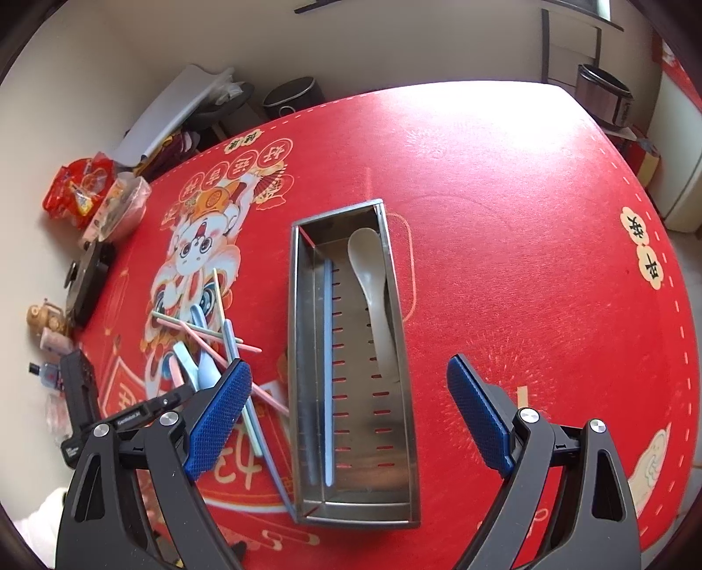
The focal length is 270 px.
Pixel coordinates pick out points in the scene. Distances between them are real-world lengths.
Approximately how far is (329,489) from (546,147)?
485mm

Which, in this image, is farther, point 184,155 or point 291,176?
point 184,155

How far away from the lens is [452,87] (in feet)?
1.208

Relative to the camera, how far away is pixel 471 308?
0.225 m

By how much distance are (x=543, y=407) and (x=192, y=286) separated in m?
0.448

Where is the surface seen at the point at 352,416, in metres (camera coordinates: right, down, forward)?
(0.006, 0.110, 0.219)

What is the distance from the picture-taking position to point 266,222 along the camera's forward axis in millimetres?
353

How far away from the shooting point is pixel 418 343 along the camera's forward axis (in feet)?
0.752

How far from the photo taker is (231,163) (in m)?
0.465

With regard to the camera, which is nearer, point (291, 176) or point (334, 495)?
point (334, 495)

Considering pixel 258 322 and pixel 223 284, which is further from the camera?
pixel 223 284

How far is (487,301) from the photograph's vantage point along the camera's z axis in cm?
22.3

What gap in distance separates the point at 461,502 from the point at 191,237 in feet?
1.688

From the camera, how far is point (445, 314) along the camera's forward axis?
0.231 meters

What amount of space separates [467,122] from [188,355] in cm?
50.4

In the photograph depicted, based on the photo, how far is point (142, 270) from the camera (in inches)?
17.02

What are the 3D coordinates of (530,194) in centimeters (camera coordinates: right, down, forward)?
(21.4, -11.2, 24.7)
